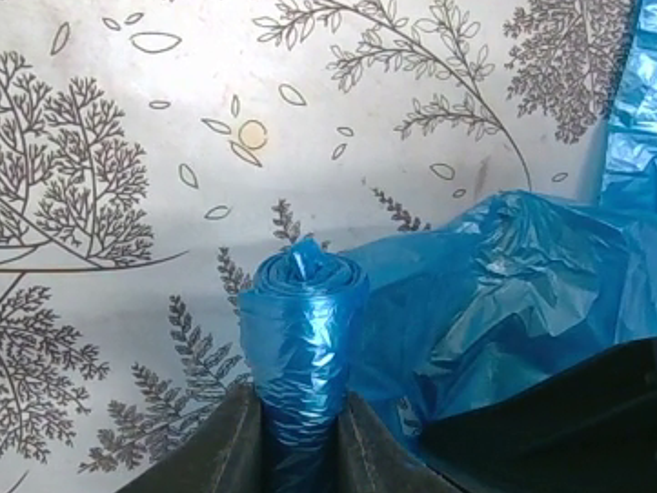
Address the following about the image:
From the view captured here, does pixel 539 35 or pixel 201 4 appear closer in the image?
pixel 201 4

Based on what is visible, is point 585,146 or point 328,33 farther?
point 585,146

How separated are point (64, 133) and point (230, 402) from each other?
3.08 inches

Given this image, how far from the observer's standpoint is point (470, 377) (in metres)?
0.209

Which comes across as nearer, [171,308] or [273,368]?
[273,368]

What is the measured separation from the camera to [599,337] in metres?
0.212

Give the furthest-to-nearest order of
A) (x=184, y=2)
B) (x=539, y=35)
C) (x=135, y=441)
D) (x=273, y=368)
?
(x=539, y=35), (x=135, y=441), (x=184, y=2), (x=273, y=368)

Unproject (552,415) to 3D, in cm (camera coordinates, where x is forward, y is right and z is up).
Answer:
(18.8, 6.0, -4.5)

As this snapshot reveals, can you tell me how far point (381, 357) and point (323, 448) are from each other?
69 mm

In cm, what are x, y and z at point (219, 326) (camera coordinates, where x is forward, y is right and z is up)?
(19.3, -3.0, -2.2)

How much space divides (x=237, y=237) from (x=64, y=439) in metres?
0.070

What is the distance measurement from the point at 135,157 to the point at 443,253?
0.086 meters

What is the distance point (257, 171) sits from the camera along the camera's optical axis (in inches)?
7.34

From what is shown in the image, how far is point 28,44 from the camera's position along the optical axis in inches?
6.19

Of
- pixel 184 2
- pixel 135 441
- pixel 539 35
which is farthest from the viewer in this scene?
pixel 539 35

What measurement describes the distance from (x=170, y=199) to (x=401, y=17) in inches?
3.01

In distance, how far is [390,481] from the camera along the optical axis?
91 mm

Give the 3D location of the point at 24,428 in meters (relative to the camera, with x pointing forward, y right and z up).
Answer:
(0.177, -0.078, -0.047)

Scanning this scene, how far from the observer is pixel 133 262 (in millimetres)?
179

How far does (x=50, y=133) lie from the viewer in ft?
0.535

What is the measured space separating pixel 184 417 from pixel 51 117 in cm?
8.6

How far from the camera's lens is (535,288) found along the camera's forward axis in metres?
0.208

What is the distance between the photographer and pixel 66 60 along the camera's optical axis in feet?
0.529
